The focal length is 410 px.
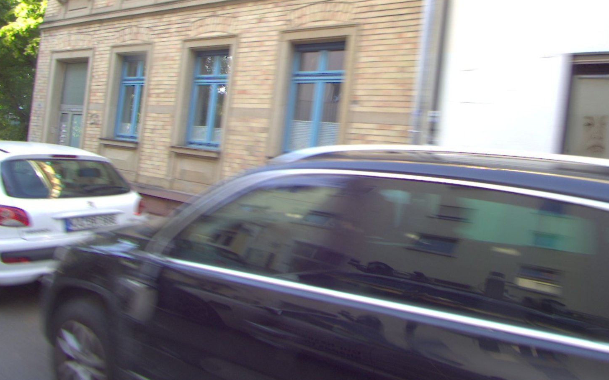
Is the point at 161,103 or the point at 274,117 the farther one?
the point at 161,103

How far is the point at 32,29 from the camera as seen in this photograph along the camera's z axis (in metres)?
12.7

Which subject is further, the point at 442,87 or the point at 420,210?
the point at 442,87

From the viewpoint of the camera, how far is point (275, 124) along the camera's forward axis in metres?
6.58

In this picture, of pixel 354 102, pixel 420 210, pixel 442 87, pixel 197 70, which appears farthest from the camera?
pixel 197 70

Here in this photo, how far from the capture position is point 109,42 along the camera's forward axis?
9.30 meters

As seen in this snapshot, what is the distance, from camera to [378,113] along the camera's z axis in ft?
18.2

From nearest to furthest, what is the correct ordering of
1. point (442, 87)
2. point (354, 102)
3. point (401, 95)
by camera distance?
point (442, 87) < point (401, 95) < point (354, 102)

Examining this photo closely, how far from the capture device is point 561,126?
4345 mm

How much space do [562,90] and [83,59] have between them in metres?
9.98

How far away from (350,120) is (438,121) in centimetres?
126

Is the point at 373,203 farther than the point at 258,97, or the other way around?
the point at 258,97

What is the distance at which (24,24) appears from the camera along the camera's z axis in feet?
42.7

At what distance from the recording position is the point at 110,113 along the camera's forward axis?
30.2 ft

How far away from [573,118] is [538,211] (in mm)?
3958

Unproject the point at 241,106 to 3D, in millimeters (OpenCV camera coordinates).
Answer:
(-1042, -1356, 7003)

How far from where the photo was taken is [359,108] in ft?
18.8

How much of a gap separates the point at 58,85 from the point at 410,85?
9340mm

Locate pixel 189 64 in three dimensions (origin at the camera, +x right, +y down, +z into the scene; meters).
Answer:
(-2.16, -2.29, 7.91)

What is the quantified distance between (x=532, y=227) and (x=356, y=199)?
67 cm

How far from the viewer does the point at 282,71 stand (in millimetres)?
6546

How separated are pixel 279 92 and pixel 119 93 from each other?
4.62 metres

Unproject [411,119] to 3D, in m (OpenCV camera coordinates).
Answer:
(1.40, -0.88, 5.27)
